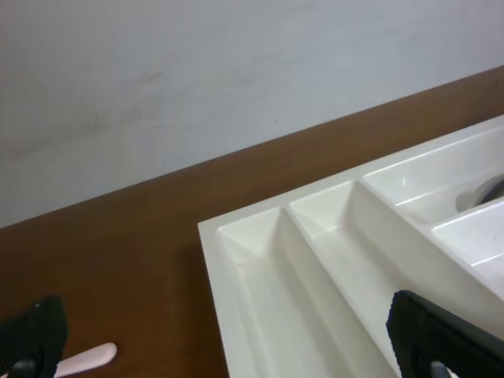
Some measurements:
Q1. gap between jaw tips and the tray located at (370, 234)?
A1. 294 mm.

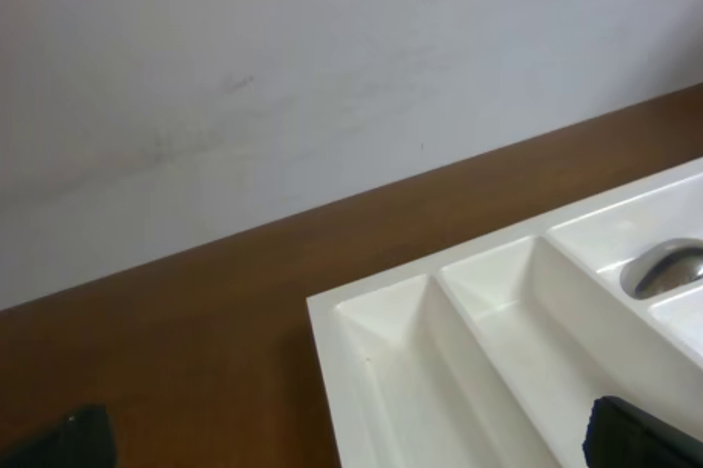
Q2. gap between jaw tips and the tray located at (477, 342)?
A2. 218 mm.

